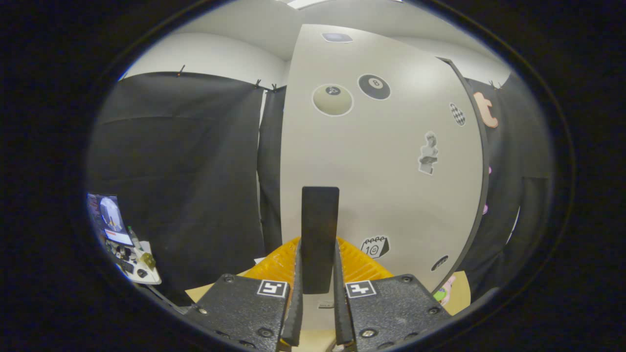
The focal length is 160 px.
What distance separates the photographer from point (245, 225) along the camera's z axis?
981mm

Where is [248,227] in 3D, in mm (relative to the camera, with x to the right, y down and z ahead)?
(-484, 354, 992)

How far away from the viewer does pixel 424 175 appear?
179mm

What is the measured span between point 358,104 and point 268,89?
1.279 metres

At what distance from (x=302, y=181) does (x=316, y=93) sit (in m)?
0.120

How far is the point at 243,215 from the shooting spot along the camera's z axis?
97.2 cm

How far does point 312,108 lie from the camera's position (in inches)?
6.43

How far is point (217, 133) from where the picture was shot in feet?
2.719

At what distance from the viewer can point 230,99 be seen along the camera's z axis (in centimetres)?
84.6

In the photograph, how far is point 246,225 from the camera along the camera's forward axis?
3.235ft

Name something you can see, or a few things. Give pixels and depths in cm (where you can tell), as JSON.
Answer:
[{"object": "pale cabinet door", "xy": [381, 186], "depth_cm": 17.7}, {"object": "monitor", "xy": [110, 220]}, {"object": "dark upright handle", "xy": [320, 234], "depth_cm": 13.7}]

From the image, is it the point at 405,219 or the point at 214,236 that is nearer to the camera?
the point at 405,219

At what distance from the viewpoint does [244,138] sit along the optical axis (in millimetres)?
970

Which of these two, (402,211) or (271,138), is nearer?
(402,211)

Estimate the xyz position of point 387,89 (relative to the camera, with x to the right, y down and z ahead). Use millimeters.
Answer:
(93, -143, 166)

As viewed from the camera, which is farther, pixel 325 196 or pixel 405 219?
pixel 405 219

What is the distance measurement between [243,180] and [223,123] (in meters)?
0.463

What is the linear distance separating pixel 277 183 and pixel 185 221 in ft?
2.230
